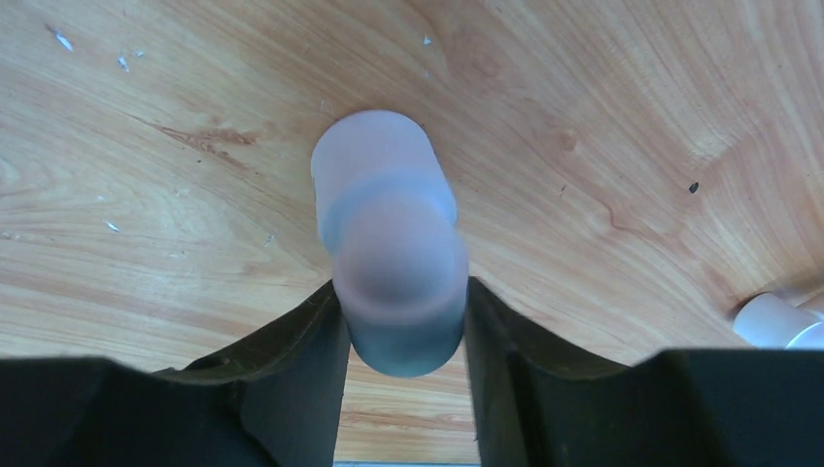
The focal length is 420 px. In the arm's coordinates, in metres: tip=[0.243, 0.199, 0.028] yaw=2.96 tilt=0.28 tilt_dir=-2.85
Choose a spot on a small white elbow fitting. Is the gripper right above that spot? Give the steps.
Small white elbow fitting: at (385, 199)
Going straight down, the gripper lands at: (382, 252)
Error right in the picture: about -0.002 m
Error up in the picture: about 0.050 m
Picture right, in the arm's axes = (cos(yaw), sin(yaw)) = (cos(2.96), sin(2.96)) = (-0.984, 0.181)
Picture up, in the arm's axes = (-sin(yaw), cos(yaw)) = (-0.181, -0.984)
Move = error right * picture right + error up * picture up = -0.002 * (-0.984, 0.181) + 0.050 * (-0.181, -0.984) = (-0.007, -0.050) m
Goal = tip + move = (0.243, 0.199) + (-0.007, -0.050) = (0.236, 0.149) m
Distance to move = sqrt((-0.007)^2 + (-0.050)^2) = 0.050 m
Lined up (within 0.02 m)? 0.050 >= 0.02, so no
